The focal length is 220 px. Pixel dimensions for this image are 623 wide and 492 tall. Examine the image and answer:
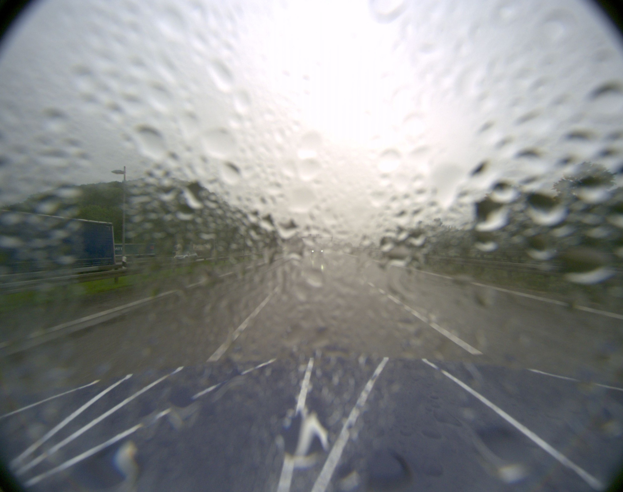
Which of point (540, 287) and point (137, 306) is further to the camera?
point (540, 287)

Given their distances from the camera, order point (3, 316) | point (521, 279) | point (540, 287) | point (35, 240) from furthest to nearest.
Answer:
point (35, 240) > point (521, 279) > point (540, 287) > point (3, 316)

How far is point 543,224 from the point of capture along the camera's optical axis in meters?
29.1

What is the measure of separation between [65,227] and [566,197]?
47.2 meters

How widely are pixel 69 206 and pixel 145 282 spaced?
105743mm

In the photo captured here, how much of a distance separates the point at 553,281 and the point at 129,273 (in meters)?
16.4

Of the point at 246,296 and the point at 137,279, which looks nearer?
the point at 246,296

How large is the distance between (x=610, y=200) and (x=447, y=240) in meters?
54.2

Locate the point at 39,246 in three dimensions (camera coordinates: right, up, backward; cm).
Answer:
(-1505, 10, -1204)

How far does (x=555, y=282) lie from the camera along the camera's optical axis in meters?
7.38

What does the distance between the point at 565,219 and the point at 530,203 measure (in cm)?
889

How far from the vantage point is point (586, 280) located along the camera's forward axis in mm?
5747

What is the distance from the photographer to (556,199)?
27285mm

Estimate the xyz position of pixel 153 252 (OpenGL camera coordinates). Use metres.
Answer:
(-41.31, -1.09, -56.64)

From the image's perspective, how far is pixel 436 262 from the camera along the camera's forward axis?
42.0ft

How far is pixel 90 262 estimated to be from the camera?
14.7 metres

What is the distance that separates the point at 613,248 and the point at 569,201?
6.91 metres

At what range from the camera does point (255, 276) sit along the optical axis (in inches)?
497

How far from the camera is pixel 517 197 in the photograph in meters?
35.2

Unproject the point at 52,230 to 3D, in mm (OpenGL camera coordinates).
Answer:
(-15085, 1020, -12679)

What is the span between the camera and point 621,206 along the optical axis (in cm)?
2208

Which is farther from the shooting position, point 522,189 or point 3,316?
point 522,189

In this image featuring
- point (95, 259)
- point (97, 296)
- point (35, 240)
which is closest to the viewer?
point (97, 296)
